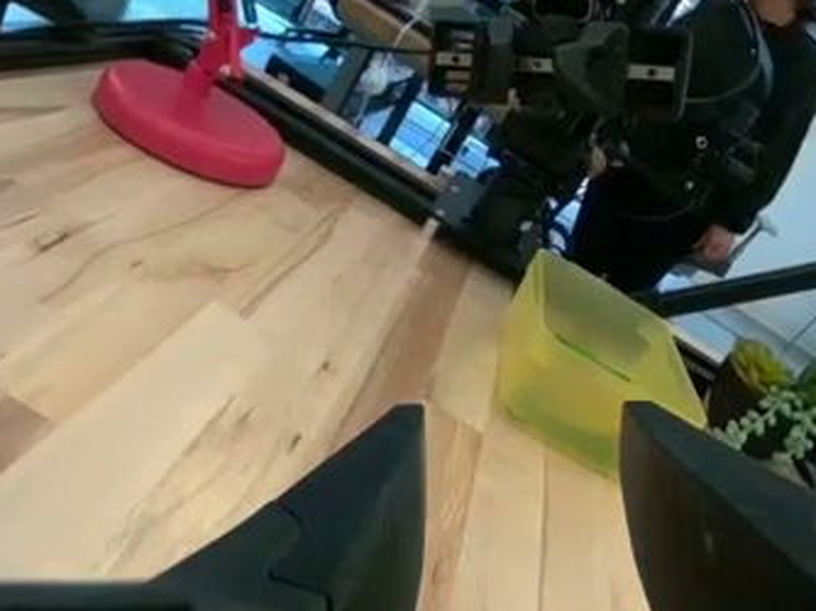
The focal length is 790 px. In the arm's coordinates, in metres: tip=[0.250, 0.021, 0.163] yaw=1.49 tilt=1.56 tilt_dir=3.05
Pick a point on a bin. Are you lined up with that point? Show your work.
Bin: at (590, 362)
Where the gripper would land if lowered vertically: below the picture
Offset right in the picture ~ 0.138 m
Offset up in the picture ~ 0.350 m
Picture right, in the arm's axes = (cos(yaw), sin(yaw)) = (cos(1.49), sin(1.49)) = (0.081, 0.997)
Picture up, in the arm's axes = (-sin(yaw), cos(yaw)) = (-0.997, 0.081)
Move = offset right * picture right + offset up * picture up = 0.138 * (0.081, 0.997) + 0.350 * (-0.997, 0.081) = (-0.338, 0.166) m
Target = tip + move = (0.250, 0.021) + (-0.338, 0.166) = (-0.088, 0.187) m
Distance to move = sqrt((-0.338)**2 + 0.166**2) = 0.377 m
Lined up (within 0.02 m)? 0.377 >= 0.02, so no
